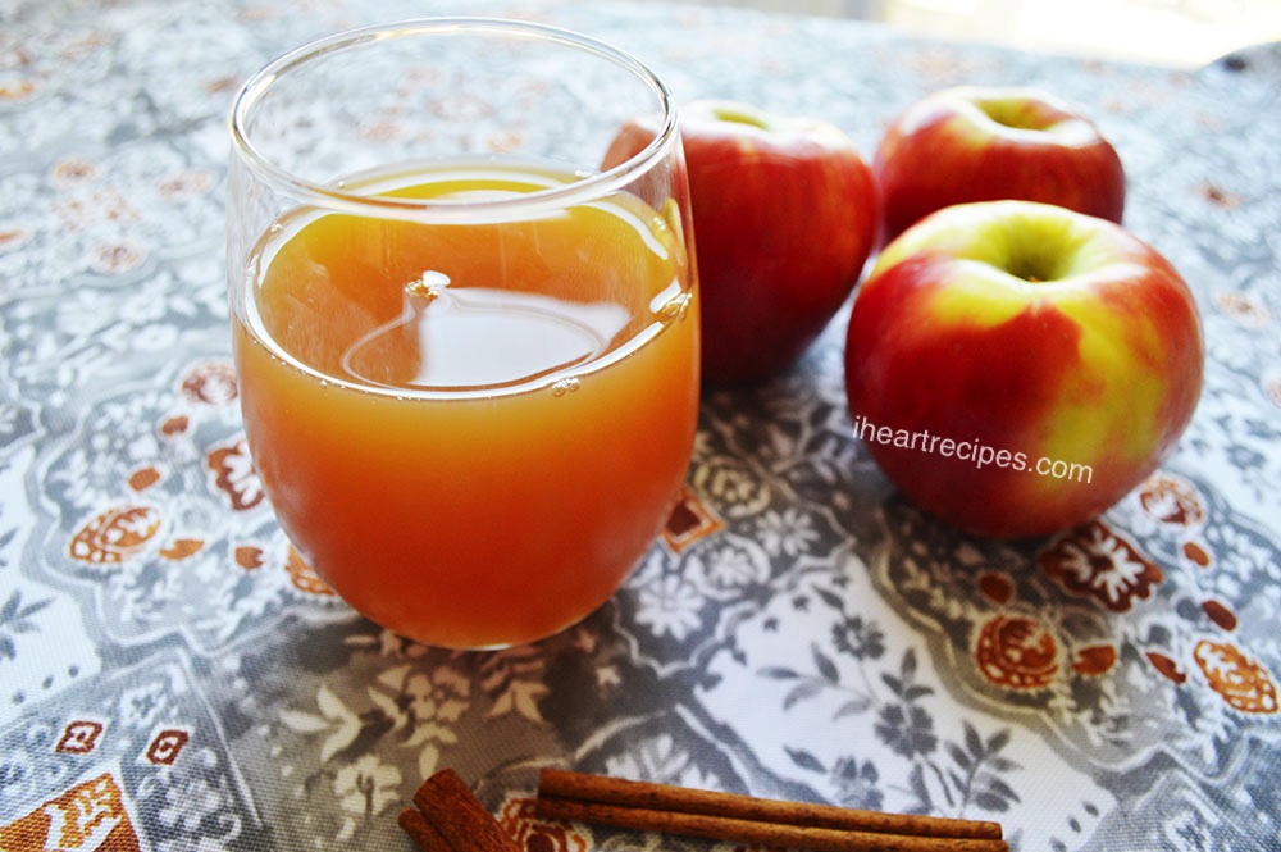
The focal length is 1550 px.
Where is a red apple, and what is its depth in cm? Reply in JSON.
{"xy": [1020, 365], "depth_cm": 32.2}
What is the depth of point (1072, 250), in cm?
34.8
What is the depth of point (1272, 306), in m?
0.422
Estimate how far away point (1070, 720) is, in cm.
31.6
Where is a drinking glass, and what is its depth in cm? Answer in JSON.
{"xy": [463, 320], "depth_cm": 28.7}
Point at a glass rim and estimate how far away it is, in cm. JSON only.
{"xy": [448, 209], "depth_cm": 25.7}
